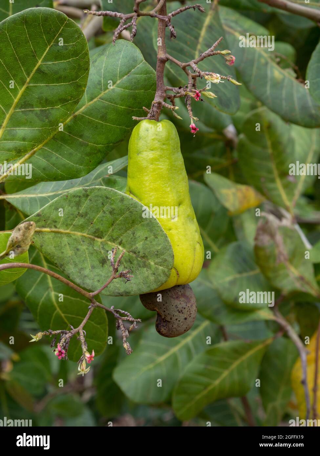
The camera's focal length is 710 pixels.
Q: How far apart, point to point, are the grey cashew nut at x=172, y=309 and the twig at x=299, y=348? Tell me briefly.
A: Roughly 8.7 inches in a straight line.
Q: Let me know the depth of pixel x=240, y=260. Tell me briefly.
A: The depth is 22.3 inches.
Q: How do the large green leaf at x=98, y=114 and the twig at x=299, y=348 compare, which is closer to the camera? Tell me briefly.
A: The large green leaf is in front.
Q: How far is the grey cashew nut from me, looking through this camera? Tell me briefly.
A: Roughly 13.5 inches from the viewpoint.
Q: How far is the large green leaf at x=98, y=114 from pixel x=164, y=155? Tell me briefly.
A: Best guess: 2.0 inches.
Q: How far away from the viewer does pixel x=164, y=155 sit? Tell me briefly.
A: 13.4 inches or so.
